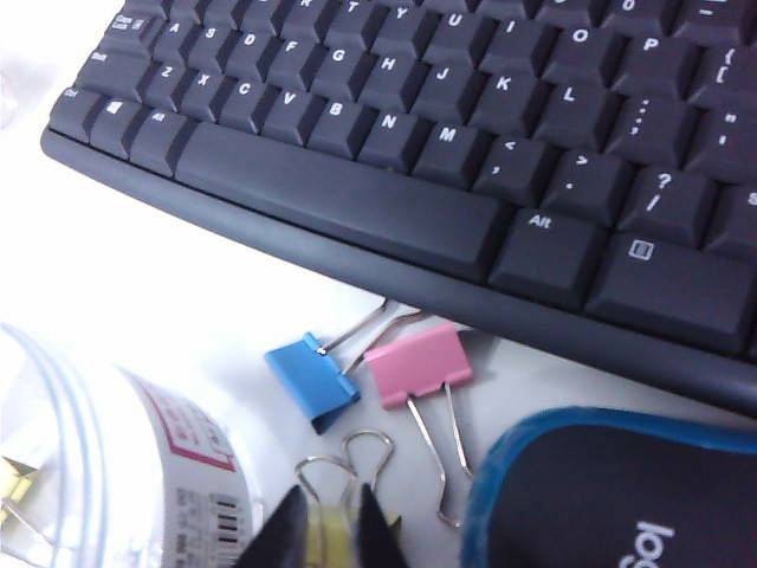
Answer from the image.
Query: How would you describe where the black keyboard at pixel [529, 170] is, relative to the fingers, on all three gripper axes?
Result: Move 1.8 in right, 1.3 in up and 2.9 in forward.
Query: whats the distance to the blue binder clip at pixel [322, 387] from the gripper fingers
Result: Roughly 2.1 in.
Query: How far must the jaws travel forward to reach the level of the pink clip at pixel [414, 366]?
Result: About 1.9 in.
